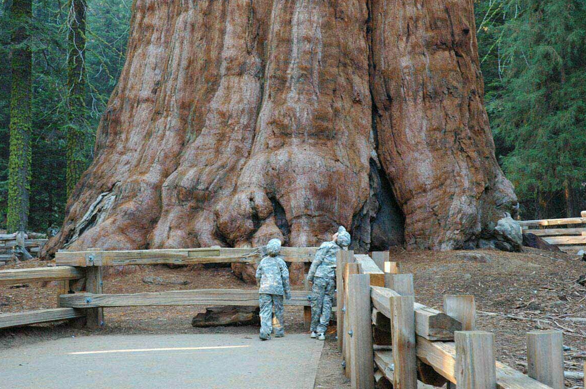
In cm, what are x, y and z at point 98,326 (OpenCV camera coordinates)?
(-319, 216, 976)

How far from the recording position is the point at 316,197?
13.0 m

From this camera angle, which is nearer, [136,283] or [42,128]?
[136,283]

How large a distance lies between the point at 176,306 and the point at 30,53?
17093 mm

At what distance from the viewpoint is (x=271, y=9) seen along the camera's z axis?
1515cm

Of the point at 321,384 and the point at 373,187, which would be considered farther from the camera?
the point at 373,187

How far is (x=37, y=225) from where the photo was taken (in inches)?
1348

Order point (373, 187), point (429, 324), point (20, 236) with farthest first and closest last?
1. point (20, 236)
2. point (373, 187)
3. point (429, 324)

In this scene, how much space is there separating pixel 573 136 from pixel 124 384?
23170 millimetres

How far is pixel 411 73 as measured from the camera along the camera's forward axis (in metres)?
15.6

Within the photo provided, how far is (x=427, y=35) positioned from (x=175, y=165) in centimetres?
740

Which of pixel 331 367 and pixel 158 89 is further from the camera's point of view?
pixel 158 89

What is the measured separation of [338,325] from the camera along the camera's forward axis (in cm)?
753

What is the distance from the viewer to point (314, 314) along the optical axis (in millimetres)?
8956

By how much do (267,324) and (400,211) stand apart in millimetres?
8130

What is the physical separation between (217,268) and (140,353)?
6.51 meters

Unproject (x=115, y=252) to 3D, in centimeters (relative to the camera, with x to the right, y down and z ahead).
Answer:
(-288, 94, 965)

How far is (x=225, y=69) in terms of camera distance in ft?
48.7

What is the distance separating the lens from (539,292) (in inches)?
449

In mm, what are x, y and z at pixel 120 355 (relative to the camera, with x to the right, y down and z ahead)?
(-2165, 2019, 7449)

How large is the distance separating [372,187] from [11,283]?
358 inches

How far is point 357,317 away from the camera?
16.0 feet

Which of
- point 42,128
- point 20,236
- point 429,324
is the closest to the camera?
point 429,324
